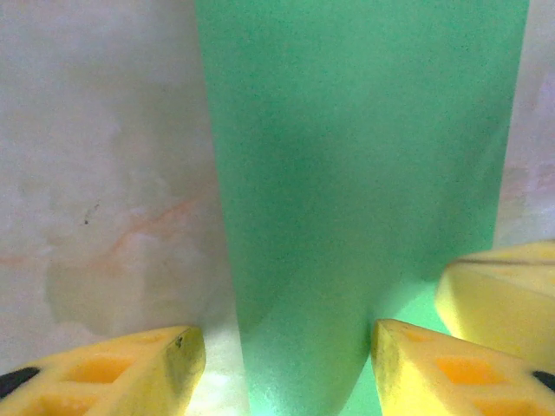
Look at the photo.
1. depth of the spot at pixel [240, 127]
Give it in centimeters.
That's 7.7 cm.
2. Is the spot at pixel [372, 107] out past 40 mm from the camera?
yes
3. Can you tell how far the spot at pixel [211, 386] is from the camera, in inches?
Roughly 3.8 in from the viewpoint.
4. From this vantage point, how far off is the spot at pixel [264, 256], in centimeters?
8.8 cm or so.
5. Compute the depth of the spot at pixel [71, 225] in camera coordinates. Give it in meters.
The camera is 0.073 m from the spot at pixel [71, 225].
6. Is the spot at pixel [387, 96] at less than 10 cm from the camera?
yes
